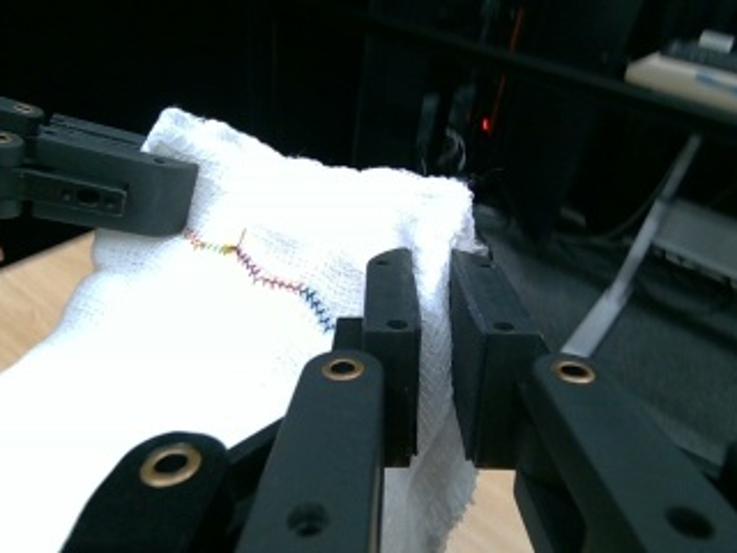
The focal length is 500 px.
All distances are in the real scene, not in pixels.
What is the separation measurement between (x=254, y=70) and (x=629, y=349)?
4.115ft

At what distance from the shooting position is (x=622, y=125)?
1.646 m

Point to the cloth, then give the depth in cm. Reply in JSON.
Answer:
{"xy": [247, 312], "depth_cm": 13.5}

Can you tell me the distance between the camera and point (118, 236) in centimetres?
15.7

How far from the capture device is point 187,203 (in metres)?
0.154

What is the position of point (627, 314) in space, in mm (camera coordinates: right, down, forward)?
(805, 118, 1518)

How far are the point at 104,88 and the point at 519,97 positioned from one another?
1261 millimetres

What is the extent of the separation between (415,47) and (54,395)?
3.347 ft

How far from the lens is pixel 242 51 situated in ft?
3.878

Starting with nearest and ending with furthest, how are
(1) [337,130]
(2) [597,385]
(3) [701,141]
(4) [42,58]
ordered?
(2) [597,385] < (4) [42,58] < (3) [701,141] < (1) [337,130]

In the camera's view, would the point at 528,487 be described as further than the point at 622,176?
No

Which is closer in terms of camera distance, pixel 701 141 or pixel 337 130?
pixel 701 141

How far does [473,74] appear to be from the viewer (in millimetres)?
1797

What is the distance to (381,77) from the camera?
1349mm

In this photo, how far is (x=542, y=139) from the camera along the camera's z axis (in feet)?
4.938

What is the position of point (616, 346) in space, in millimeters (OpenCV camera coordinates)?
(708, 201, 1400)

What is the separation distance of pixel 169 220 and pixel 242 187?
0.93 inches

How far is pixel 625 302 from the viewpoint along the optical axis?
1.522 metres
